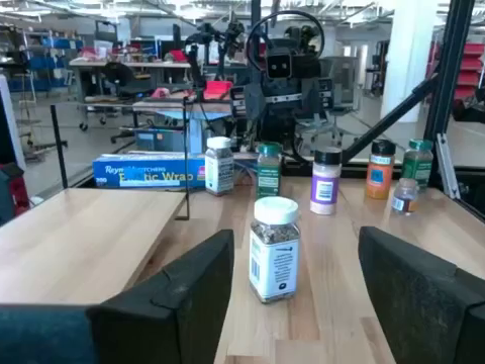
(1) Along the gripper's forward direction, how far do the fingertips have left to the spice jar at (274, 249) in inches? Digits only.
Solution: 7.4
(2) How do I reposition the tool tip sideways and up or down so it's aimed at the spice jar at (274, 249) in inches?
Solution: 0.0 to the left, 4.6 down
